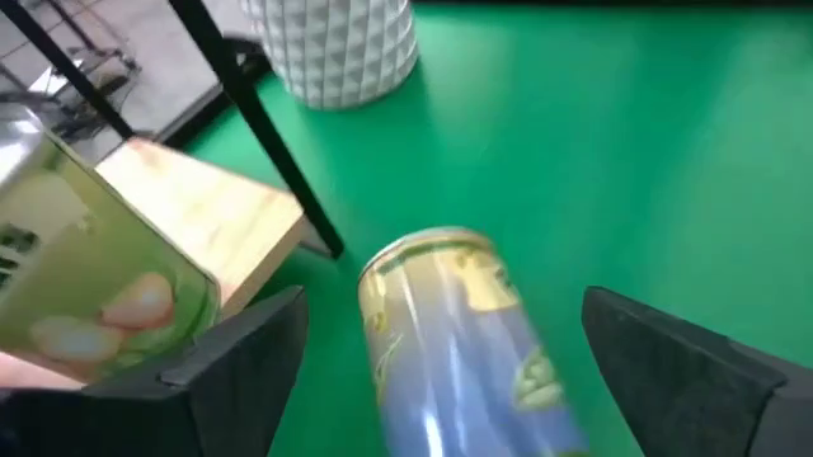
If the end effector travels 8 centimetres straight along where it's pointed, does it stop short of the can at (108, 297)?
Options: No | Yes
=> No
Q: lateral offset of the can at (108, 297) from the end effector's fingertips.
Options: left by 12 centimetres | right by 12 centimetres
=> left by 12 centimetres
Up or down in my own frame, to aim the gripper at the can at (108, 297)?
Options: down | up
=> down
